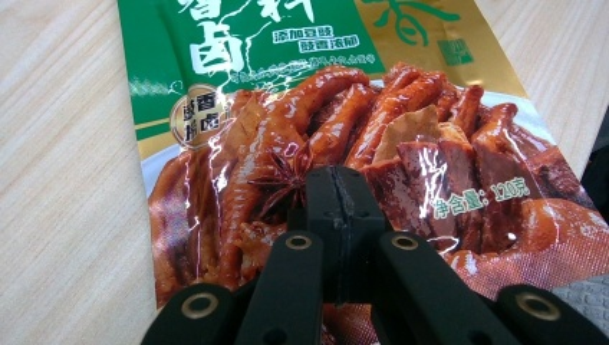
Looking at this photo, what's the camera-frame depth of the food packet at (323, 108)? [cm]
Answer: 12.4 cm
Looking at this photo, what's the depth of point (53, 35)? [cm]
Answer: 14.1 cm
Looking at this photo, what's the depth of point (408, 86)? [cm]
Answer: 12.9 cm
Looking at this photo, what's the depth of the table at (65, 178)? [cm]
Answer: 12.2 cm
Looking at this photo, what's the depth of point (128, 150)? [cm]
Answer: 12.7 cm
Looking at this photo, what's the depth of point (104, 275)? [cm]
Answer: 11.3 cm
